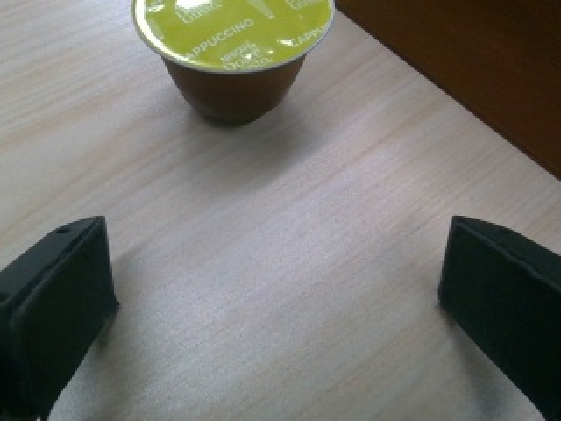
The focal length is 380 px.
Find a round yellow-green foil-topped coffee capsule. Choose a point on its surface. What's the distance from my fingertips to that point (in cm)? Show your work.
Where the fingertips would meet: at (269, 236), depth ~ 11.4 cm
Round yellow-green foil-topped coffee capsule: at (216, 35), depth ~ 9.6 cm
Ahead = object depth - fingertip depth = 9.6 - 11.4 = -1.8 cm
Right of the fingertips ~ -1.5 cm
Down from the fingertips ~ -5.2 cm
Straight-line distance = sqrt(ahead**2 + right**2 + down**2) = sqrt((-1.8)**2 + (-1.5)**2 + (-5.2)**2) = 5.7 cm
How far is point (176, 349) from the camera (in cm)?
9.6
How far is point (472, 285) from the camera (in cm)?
7.9
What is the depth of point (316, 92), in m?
0.14
